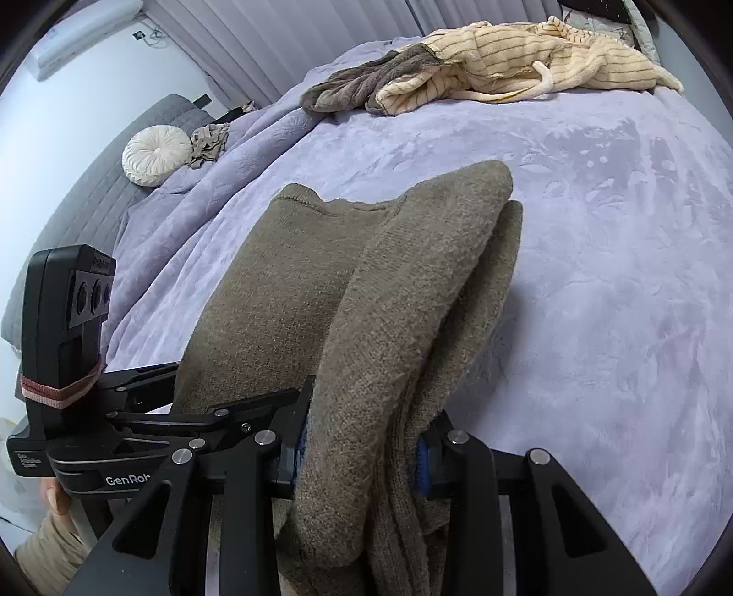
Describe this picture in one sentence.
A black hand-held gripper holds a folded brownish knit garment above a bed with a pale purple cover, with a striped cream cloth lying at the far end.
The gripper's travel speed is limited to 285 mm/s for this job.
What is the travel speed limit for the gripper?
285 mm/s
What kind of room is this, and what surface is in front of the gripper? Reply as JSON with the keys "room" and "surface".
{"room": "bedroom", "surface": "bed with a pale purple cover"}
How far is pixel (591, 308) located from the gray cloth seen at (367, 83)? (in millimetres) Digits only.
497
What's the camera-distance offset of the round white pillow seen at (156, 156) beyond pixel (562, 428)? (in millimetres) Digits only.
778
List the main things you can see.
Gripper, brown knit garment, bed, striped cream cloth, round cushion, curtains, air conditioner
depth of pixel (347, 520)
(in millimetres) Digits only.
63
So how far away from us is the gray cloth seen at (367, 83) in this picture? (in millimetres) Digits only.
384
